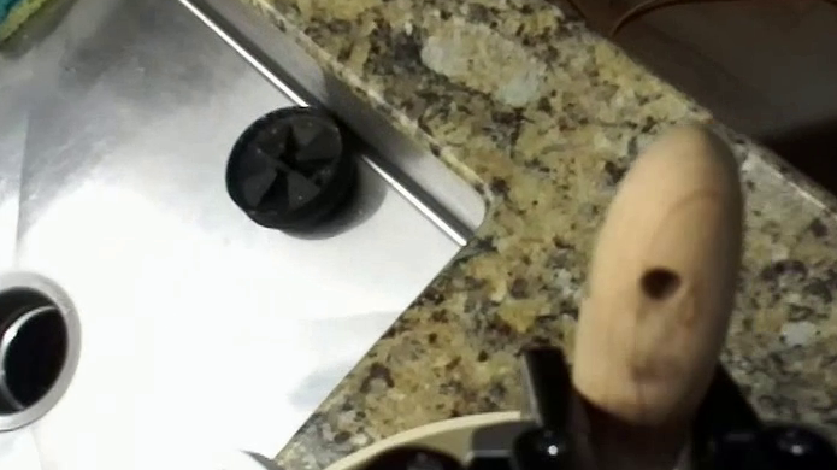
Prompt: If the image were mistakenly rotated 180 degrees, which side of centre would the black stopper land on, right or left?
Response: Right

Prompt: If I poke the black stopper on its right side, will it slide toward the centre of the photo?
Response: No

